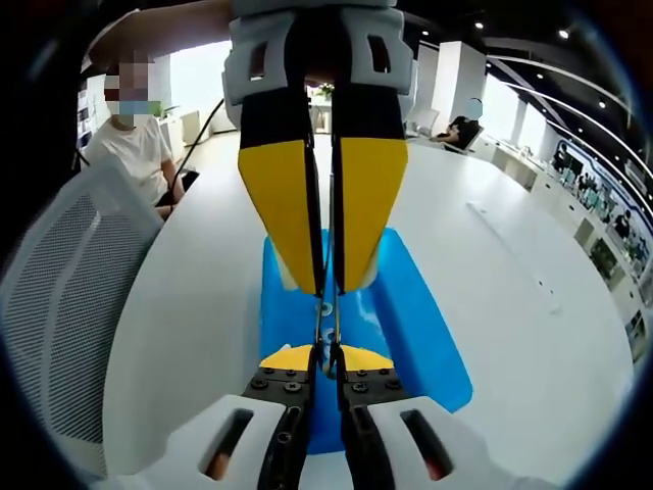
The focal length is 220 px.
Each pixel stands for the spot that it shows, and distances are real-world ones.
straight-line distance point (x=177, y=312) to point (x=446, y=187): 53.9 cm
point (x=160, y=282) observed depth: 18.9 cm
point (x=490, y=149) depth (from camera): 206.3 cm
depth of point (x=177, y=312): 16.7 cm
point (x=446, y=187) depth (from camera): 43.5 cm
